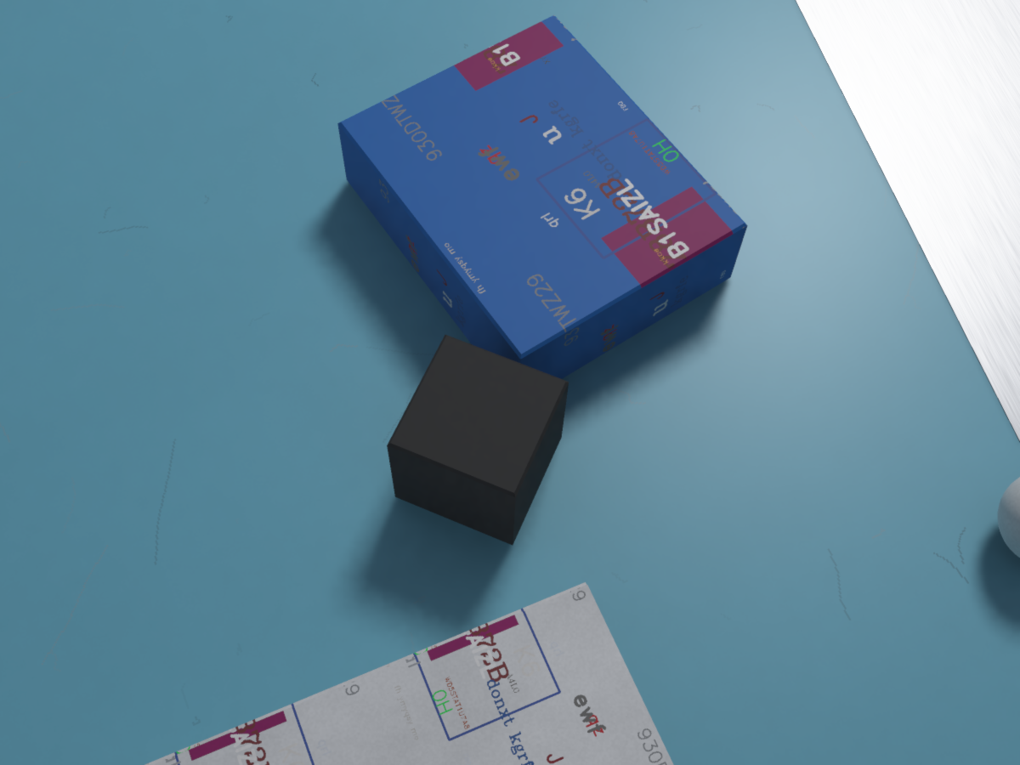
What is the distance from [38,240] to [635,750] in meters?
0.23

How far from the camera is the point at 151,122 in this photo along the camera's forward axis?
1.281 ft

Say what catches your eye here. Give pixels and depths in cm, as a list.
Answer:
- block (478,439): 30.4 cm

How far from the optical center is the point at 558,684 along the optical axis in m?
0.30

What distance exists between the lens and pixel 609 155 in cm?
35.3

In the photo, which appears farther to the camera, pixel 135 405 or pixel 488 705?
pixel 135 405

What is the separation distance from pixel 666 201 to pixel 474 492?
10.1 cm

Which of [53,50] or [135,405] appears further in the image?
[53,50]

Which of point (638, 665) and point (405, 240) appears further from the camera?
point (405, 240)

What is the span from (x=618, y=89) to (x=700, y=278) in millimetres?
61

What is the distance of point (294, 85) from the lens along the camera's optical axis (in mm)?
398

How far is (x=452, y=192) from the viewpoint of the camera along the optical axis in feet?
1.13

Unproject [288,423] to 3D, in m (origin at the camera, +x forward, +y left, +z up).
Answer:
(0.343, 0.061, -0.011)

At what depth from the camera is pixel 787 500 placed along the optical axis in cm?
33.5

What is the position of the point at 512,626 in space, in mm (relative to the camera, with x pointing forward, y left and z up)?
(307, -1, -60)

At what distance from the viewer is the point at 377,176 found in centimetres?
34.9

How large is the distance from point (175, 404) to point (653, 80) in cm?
18.2

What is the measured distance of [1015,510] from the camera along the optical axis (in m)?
0.32
